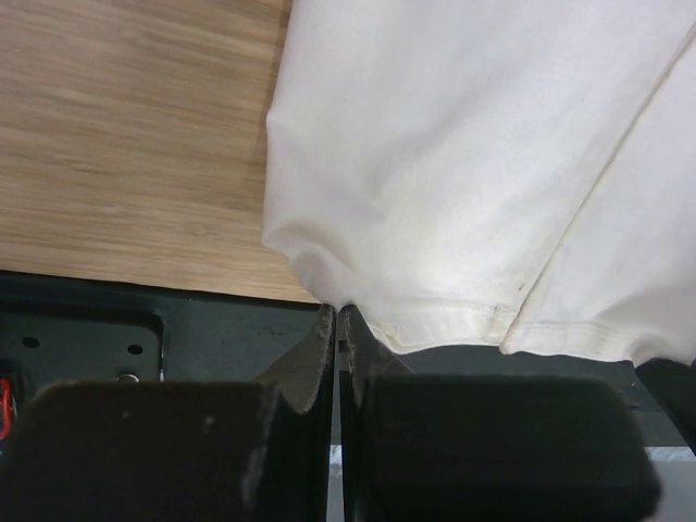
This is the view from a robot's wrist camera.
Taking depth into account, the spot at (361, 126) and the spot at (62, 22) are 9.7 centimetres apart.
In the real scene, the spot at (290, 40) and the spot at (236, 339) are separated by 13.3 centimetres, point to point.
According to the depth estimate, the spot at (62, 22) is 12.5 centimetres from the camera.
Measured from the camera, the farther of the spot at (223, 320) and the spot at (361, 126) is the spot at (223, 320).
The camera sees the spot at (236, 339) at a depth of 20.5 centimetres.
